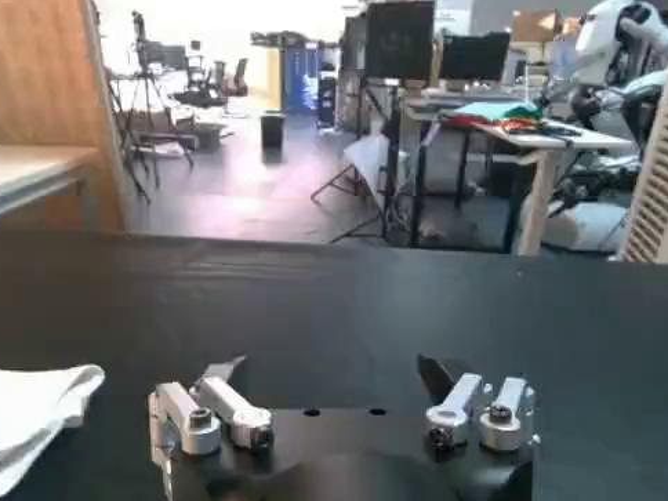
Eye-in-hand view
(1) Is the distance from the camera to point <25, 75> smaller than the distance from the camera to point <594, 340>?
1. No
2. Yes
Solution: 1
(2) Camera-to-point <267, 225> range?
1. 3.12 metres
2. 1.77 metres
3. 5.48 metres
Solution: 1
(3) From this vantage point, how far off is point <213, 348>?
1. 1.59 metres
2. 0.64 metres
3. 1.01 metres
4. 0.40 metres
Solution: 4
(4) So how far away from us is point <3, 133> in this picture?
1. 0.47 metres
2. 0.67 metres
3. 1.36 metres
4. 0.96 metres
Solution: 3
(5) Range to point <21, 330>?
1. 0.42 metres
2. 0.23 metres
Solution: 1
(6) Where along the depth axis is point <610, 217>, counting from the camera?
1. 4.20 metres
2. 1.75 metres
3. 1.13 metres
4. 2.71 metres
Solution: 4
